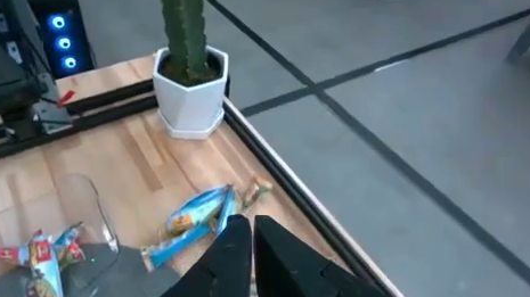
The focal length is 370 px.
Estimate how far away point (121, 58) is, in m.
2.332
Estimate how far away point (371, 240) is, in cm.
157.5
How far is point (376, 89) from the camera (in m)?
2.275
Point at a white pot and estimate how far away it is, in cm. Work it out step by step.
Location: (192, 105)
Edges: (155, 92), (223, 92)
Apparent size = 223 - 155 = 68 px
Real size: about 12.4 cm
Depth = focal length * real size / apparent size = 370 * 12.4 / 68 = 67.5 cm
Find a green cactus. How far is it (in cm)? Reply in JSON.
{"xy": [186, 69], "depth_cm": 64.3}
